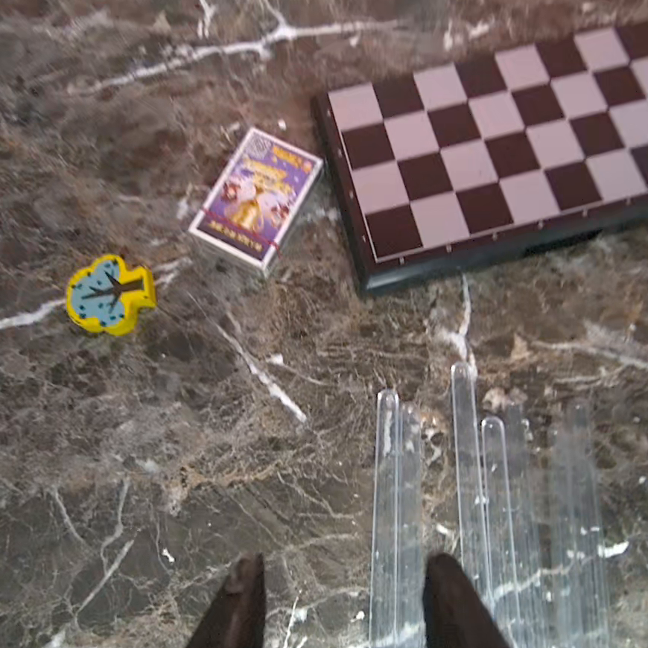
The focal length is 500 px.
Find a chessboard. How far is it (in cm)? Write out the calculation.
Position in the image: (505, 153)
Opposite edges: (510, 48), (559, 245)
Span in pixels = √((559 − 510)² + (245 − 48)²) = 203 px
Actual span ≈ 14.8 cm
Distance from the camera = focal length × actual span ÷ span in pixels = 500 × 14.8 ÷ 203 = 36.5 cm
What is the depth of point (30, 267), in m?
0.352
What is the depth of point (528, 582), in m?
0.290
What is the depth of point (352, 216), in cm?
33.3
